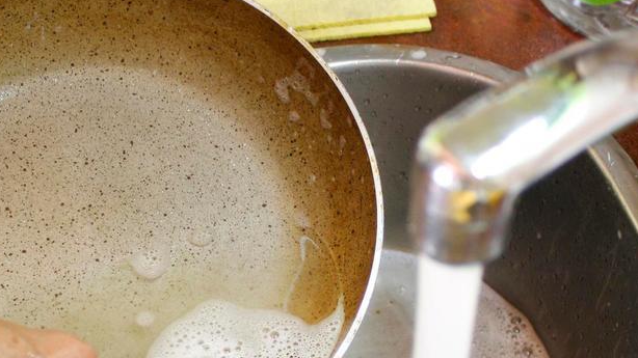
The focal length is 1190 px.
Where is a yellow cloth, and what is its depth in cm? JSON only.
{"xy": [367, 29], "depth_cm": 67.2}
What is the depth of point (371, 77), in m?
0.660
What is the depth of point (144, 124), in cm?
61.3
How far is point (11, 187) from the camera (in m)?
0.592
